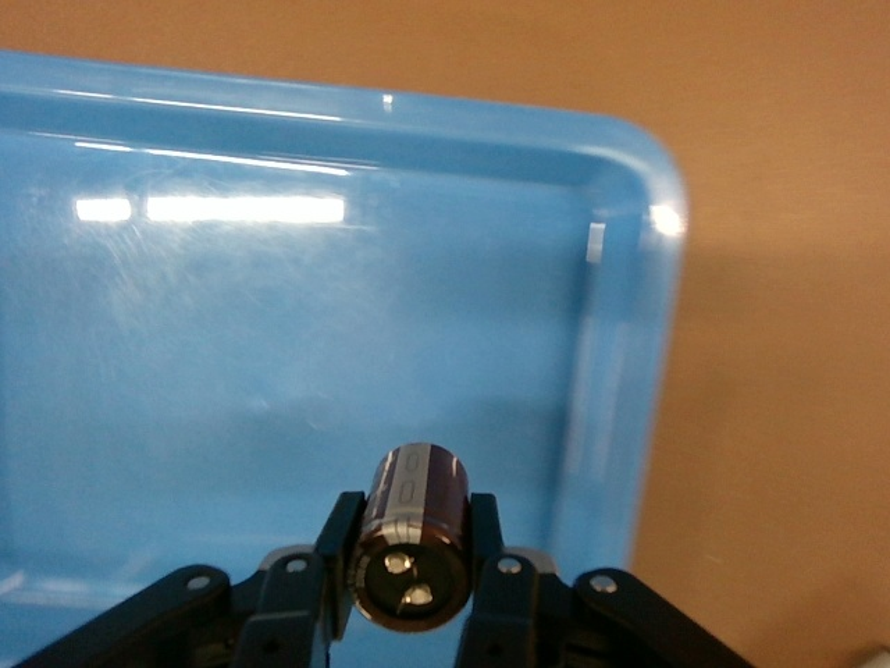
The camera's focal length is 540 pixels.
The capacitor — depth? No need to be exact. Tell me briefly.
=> The camera is 12 cm from the capacitor.
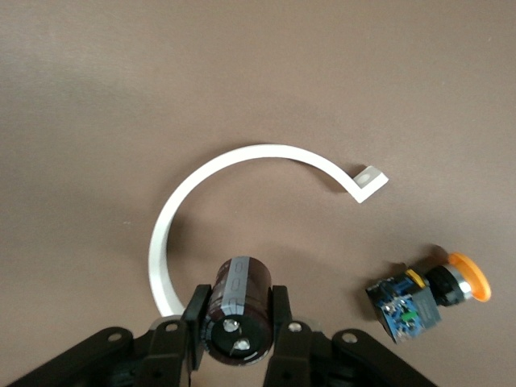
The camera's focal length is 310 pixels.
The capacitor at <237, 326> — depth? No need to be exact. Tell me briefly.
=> The camera is 12 cm from the capacitor at <237, 326>.
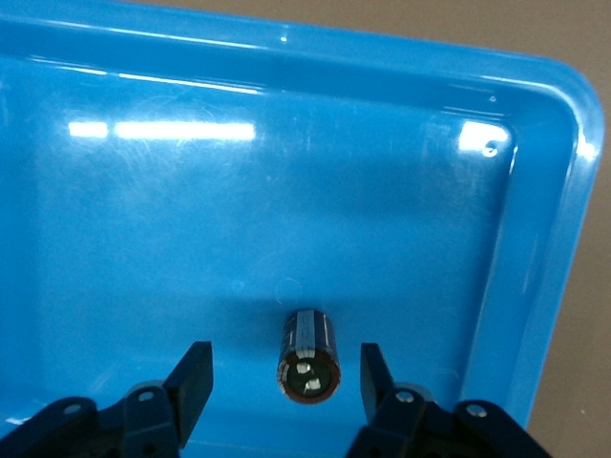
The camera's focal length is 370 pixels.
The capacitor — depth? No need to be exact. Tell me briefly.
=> The camera is 17 cm from the capacitor.
